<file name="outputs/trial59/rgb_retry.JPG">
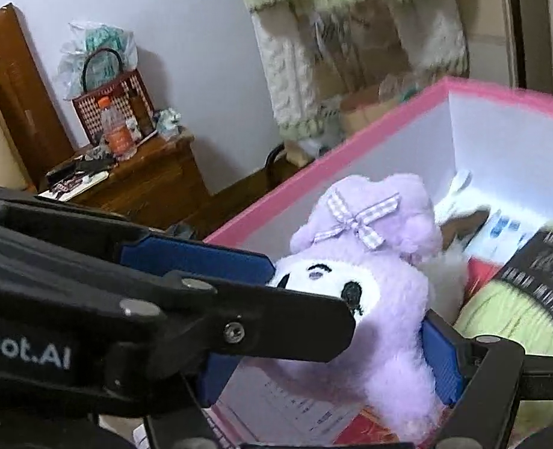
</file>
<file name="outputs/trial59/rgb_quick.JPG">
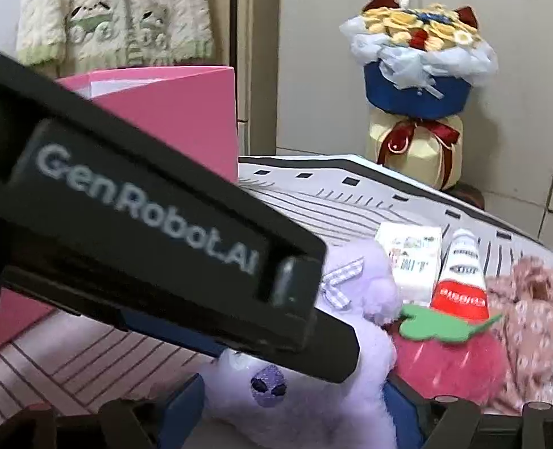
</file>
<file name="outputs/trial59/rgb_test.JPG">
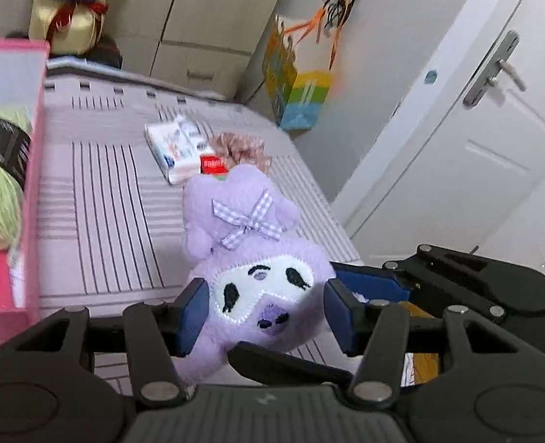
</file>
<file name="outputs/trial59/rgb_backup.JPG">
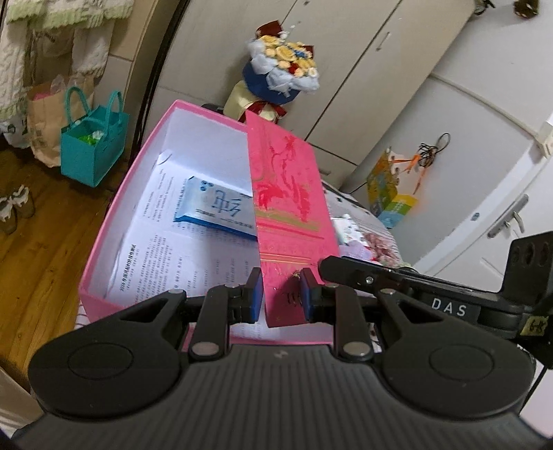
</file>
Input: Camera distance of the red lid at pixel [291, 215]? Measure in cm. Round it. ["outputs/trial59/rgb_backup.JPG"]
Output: 19
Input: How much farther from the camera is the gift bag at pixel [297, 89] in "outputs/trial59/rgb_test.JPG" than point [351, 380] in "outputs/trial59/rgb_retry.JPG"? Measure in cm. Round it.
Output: 70
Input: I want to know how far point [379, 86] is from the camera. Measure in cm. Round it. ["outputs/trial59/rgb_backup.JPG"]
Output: 101
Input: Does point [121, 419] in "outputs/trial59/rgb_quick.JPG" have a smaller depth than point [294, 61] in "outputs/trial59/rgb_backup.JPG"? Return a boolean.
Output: True
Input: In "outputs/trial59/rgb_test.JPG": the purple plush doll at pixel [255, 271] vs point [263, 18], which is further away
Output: point [263, 18]
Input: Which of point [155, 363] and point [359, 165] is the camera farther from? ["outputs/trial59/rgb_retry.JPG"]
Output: point [359, 165]
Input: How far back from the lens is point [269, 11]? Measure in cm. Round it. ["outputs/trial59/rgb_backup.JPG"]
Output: 74
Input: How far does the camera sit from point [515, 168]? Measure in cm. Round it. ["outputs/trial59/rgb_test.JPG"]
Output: 106
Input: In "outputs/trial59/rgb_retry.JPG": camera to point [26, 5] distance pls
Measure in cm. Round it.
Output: 112
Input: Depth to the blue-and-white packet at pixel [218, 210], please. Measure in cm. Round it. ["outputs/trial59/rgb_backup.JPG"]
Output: 35
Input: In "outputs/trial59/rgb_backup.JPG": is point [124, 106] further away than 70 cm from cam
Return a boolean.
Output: True
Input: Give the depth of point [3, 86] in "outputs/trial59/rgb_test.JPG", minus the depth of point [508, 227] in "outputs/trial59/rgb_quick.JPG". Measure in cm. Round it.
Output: -11
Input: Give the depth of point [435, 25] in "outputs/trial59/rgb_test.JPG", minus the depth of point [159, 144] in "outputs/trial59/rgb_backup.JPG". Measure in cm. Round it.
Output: 29
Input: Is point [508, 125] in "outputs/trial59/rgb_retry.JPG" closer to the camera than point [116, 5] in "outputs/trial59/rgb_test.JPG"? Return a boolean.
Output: True
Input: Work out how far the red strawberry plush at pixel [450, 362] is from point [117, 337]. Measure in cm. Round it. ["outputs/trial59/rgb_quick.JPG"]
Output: 17
